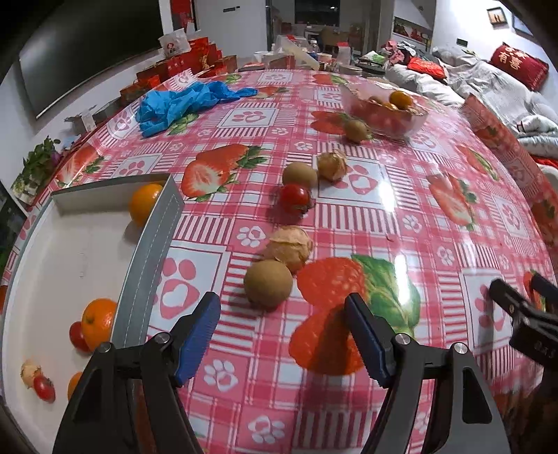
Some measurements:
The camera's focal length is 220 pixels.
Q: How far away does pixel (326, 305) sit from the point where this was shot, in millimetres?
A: approximately 123 mm
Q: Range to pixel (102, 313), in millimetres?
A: approximately 86 mm
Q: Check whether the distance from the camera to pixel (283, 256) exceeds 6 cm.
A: yes
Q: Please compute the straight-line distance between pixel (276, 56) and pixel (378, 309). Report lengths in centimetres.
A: approximately 83.3 cm
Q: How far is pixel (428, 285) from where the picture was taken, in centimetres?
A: approximately 12.6 cm
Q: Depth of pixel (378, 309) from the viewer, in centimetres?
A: approximately 11.9 cm
